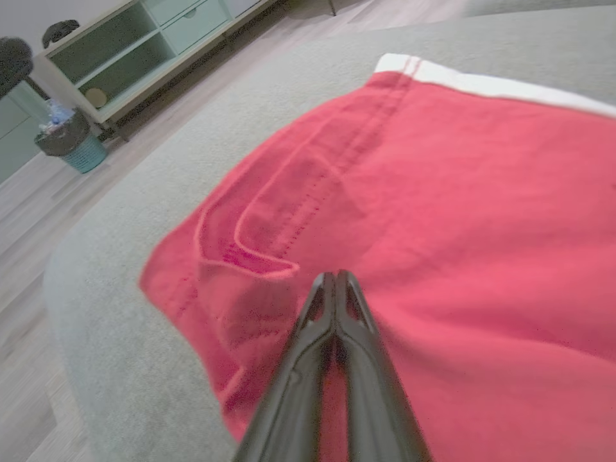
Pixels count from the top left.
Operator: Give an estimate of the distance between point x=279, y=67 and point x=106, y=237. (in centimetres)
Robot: 31.6
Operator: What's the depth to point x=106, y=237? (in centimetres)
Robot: 32.6
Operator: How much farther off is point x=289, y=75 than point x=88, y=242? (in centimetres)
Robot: 6.6
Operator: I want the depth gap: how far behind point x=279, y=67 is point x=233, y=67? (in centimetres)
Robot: 160.3
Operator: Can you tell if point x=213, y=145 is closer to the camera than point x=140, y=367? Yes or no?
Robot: No.
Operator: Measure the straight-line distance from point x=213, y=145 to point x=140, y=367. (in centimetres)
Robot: 24.1
